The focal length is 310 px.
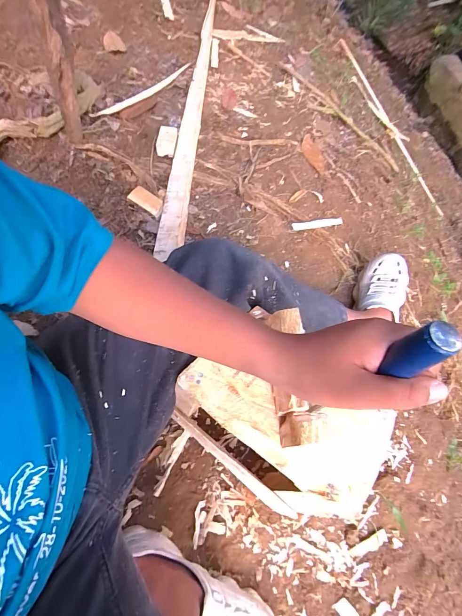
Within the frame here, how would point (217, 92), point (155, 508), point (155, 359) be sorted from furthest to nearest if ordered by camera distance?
1. point (217, 92)
2. point (155, 508)
3. point (155, 359)

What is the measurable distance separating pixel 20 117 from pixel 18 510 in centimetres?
85.5

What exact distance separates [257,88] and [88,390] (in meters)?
1.184

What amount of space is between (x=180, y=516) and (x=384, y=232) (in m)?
1.000

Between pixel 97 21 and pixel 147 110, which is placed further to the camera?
pixel 97 21

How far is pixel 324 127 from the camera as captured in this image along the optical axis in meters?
1.124

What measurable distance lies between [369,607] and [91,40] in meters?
1.734

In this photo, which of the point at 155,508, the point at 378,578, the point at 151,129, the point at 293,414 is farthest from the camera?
the point at 151,129

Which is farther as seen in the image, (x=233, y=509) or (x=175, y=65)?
(x=175, y=65)

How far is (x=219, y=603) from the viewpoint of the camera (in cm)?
42.9

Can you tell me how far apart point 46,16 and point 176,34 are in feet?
2.844

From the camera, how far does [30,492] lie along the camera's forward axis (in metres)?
0.225

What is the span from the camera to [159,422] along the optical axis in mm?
425

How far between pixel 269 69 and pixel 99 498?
154.2cm

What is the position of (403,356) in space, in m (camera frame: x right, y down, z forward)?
(0.118, 0.033, 0.215)

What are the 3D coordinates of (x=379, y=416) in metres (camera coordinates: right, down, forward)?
(0.215, 0.157, 0.455)

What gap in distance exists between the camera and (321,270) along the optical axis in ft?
2.670

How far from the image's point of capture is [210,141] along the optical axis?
921 millimetres

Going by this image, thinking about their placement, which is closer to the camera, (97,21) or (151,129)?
(151,129)

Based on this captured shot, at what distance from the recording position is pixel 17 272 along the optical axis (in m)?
0.235

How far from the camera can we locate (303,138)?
3.347 feet

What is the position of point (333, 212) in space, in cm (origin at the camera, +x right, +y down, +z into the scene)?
(29.4, -27.4, 90.1)

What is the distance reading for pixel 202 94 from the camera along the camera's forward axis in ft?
3.243
